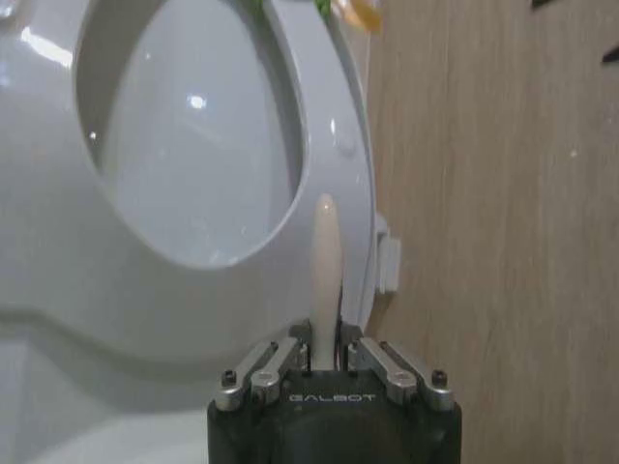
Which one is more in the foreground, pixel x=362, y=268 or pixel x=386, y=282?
Pixel x=362, y=268 is closer to the camera.

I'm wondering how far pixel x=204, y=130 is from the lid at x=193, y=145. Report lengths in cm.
About 2 centimeters, straight-line.

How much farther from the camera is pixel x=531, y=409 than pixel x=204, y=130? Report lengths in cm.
About 10 centimeters further away.

